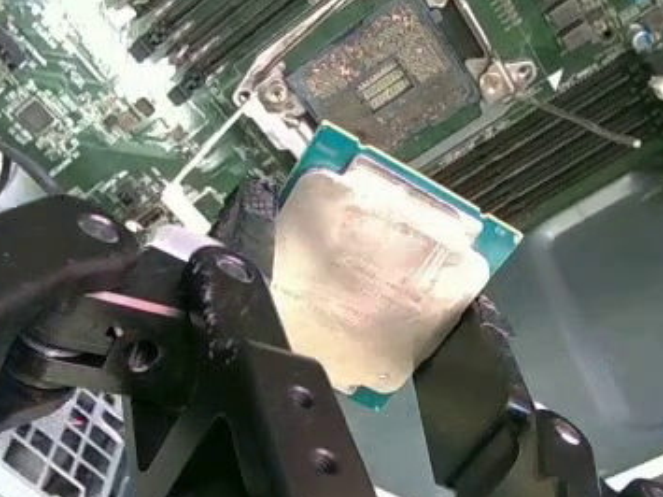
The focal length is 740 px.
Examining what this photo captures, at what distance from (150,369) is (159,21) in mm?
204

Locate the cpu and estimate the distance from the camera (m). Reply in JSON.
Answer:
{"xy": [376, 260], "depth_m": 0.142}

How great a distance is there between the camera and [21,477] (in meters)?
0.301

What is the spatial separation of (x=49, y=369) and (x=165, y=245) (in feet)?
0.098

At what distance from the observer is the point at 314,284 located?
145 millimetres

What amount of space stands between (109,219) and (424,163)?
220 mm

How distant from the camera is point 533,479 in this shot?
0.343ft

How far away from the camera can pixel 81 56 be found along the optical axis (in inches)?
11.50

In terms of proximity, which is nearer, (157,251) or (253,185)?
(157,251)

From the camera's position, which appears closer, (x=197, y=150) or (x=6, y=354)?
(x=6, y=354)

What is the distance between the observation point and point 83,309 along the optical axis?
0.098 meters

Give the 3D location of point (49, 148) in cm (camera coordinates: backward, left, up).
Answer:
(-31.1, 11.7, 4.1)

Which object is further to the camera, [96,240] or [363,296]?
[363,296]

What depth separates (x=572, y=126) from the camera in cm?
30.4

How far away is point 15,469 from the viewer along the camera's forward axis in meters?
0.302

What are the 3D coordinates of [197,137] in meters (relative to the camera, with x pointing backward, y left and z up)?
(-0.309, 0.055, 0.045)

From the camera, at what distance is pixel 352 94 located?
0.297 meters
